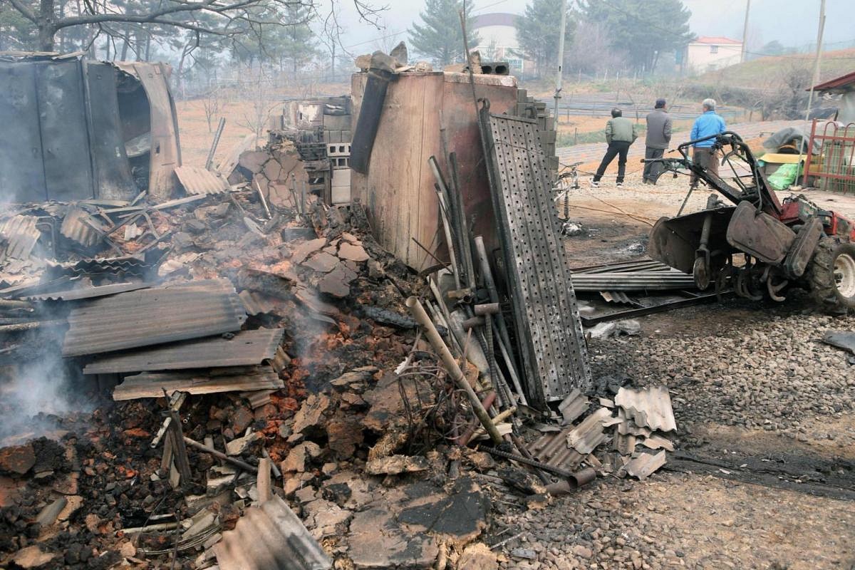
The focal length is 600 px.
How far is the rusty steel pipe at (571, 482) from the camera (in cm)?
410.5
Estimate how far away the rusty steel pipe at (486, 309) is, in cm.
528.5
